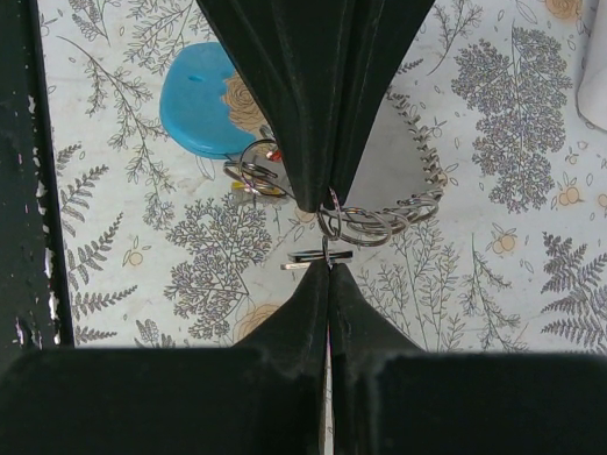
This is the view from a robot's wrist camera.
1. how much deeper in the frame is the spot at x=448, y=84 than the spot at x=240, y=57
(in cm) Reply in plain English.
Subtracting the depth of the spot at x=240, y=57 from that of the spot at x=448, y=84 gives 16.3 cm.
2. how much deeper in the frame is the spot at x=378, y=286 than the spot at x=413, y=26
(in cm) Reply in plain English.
Subtracting the depth of the spot at x=413, y=26 from that of the spot at x=378, y=286 gives 17.7 cm.
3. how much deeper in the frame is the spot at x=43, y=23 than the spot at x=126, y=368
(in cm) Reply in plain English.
Subtracting the depth of the spot at x=126, y=368 from that of the spot at x=43, y=23 gives 23.8 cm.
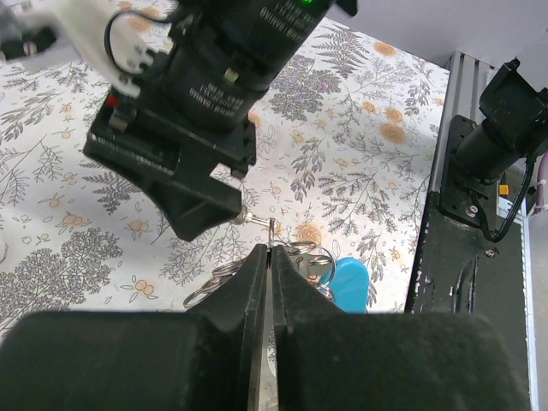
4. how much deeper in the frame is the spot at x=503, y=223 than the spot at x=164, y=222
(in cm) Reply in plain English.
Subtracting the depth of the spot at x=164, y=222 from that of the spot at x=503, y=223 gives 6.5 cm.
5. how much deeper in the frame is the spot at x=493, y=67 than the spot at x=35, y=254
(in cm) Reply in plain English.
Subtracting the depth of the spot at x=35, y=254 from that of the spot at x=493, y=67 gives 34.7 cm.
